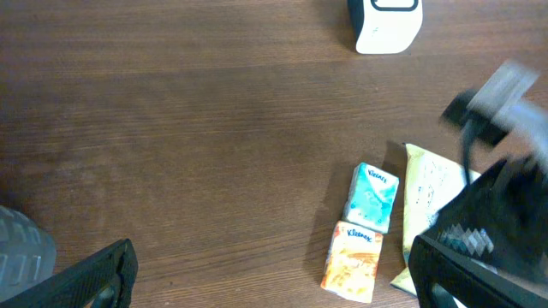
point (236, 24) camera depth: 436 millimeters.
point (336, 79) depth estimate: 422 millimeters.
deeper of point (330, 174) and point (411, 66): Point (411, 66).
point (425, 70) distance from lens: 448 millimeters.
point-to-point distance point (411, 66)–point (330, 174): 238 millimeters.
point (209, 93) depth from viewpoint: 389 millimeters.
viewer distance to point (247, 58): 416 millimeters.
